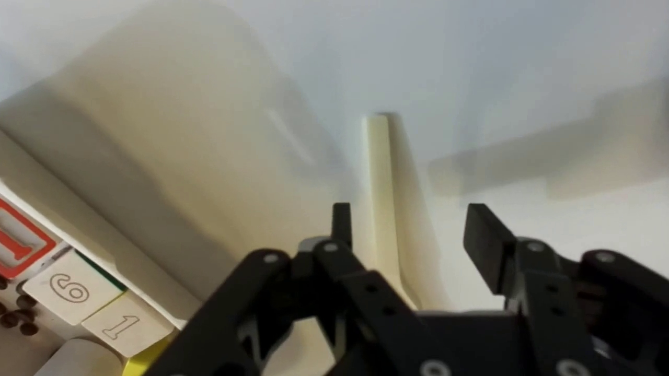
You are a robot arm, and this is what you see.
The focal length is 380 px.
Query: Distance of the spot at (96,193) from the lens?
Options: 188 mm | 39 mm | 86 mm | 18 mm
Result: 188 mm
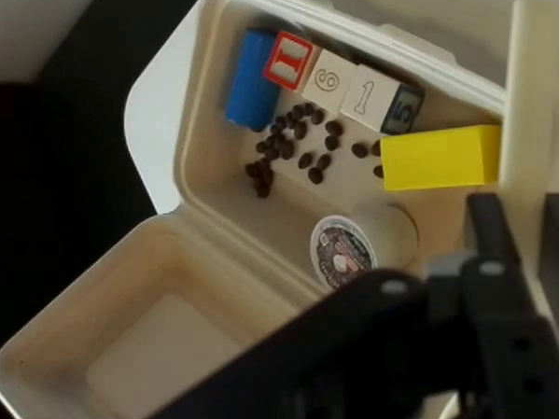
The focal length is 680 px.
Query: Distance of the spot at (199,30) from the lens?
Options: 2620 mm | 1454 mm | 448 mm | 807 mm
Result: 448 mm
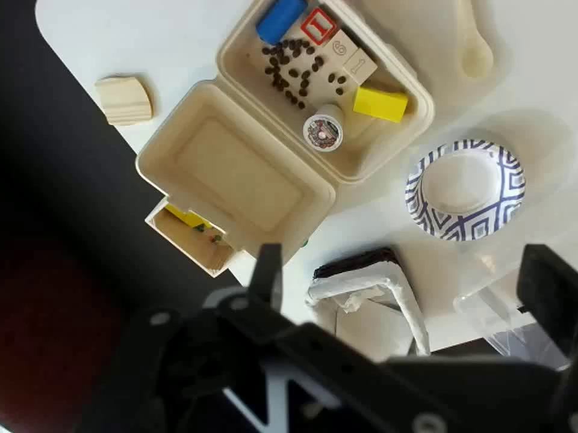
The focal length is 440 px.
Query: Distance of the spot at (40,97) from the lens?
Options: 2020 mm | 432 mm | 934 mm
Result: 934 mm
